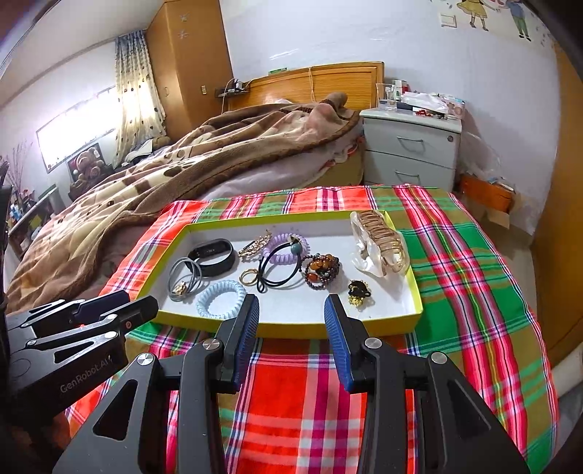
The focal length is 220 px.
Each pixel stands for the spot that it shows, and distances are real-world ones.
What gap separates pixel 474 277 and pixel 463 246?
0.051m

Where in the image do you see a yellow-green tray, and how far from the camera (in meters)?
(291, 330), 0.167 meters

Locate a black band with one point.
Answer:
[213,255]

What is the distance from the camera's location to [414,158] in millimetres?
696

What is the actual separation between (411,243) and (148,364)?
28.2 cm

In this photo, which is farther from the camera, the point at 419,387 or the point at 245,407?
the point at 245,407

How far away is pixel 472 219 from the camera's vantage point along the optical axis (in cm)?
26.0

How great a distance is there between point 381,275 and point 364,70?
4.067 ft

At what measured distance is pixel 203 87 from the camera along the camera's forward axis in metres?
1.531

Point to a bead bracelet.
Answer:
(323, 272)

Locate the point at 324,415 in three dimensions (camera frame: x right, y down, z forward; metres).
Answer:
(0.025, 0.124, 0.128)

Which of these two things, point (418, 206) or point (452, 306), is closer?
point (452, 306)

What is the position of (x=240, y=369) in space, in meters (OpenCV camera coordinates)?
(-0.018, 0.045, 0.072)

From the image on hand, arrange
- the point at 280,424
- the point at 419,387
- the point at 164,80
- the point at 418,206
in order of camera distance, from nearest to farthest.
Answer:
the point at 419,387 → the point at 280,424 → the point at 418,206 → the point at 164,80

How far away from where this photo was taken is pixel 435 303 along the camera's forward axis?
17.9cm

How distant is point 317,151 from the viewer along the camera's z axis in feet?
2.231

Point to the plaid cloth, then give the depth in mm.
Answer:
(474,277), 185 mm

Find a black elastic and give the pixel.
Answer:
(277,272)

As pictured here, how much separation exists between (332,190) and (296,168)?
309 mm

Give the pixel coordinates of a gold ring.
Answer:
(250, 275)

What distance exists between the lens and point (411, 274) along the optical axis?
175 mm

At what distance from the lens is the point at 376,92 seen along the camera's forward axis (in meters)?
0.917

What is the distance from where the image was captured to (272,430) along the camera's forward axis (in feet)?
0.399
